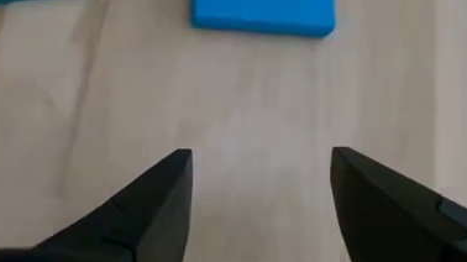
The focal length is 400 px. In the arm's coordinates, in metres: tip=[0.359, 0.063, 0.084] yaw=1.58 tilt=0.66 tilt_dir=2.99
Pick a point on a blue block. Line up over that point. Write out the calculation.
Blue block: at (239, 5)
Where the gripper would land: (224, 187)
Offset right in the picture ≈ 0.005 m
Offset up in the picture ≈ 0.090 m
Picture right, in the arm's axes = (cos(yaw), sin(yaw)) = (cos(1.58), sin(1.58)) = (-0.009, 1.000)
Picture up, in the arm's axes = (-sin(yaw), cos(yaw)) = (-1.000, -0.009)
Move = offset right · picture right + offset up · picture up = 0.005 · (-0.009, 1.000) + 0.090 · (-1.000, -0.009) = (-0.090, 0.004) m
Target = tip + move = (0.359, 0.063) + (-0.090, 0.004) = (0.269, 0.067) m
Length of the move = √((-0.090)² + 0.004²) = 0.090 m
Lined up already (within 0.02 m)? 0.090 ≥ 0.02, so no
